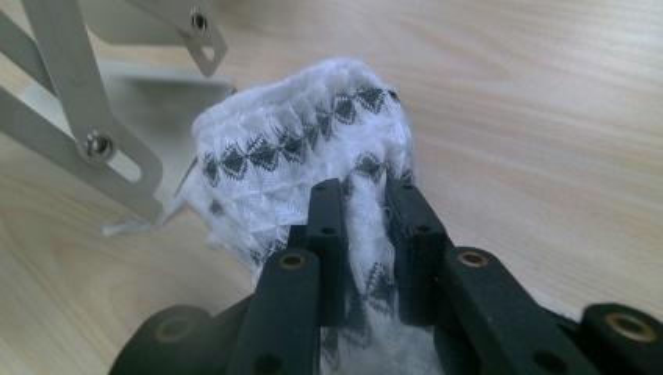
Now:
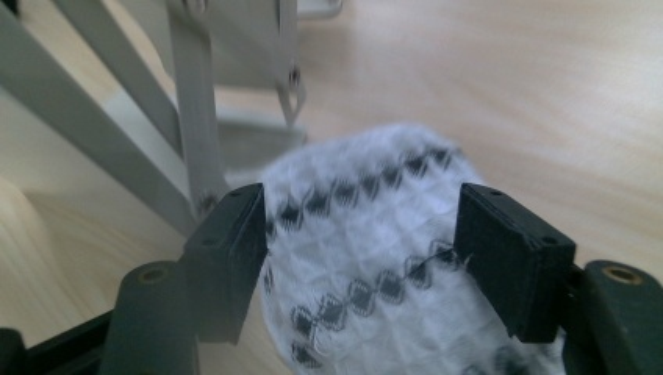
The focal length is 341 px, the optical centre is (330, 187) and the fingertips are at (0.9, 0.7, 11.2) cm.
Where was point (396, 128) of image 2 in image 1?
[330, 68]
